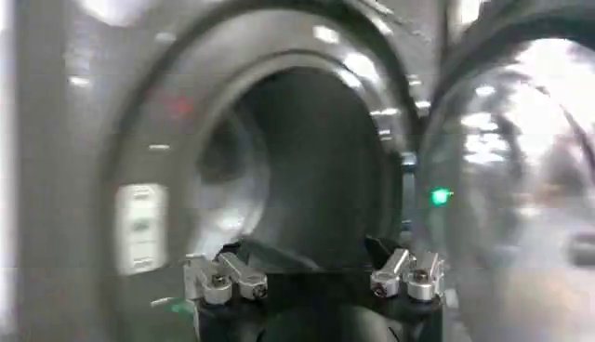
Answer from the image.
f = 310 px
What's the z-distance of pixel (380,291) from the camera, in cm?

13.8 centimeters

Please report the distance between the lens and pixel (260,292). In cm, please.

13.3 centimeters

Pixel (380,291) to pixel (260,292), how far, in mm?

54 millimeters

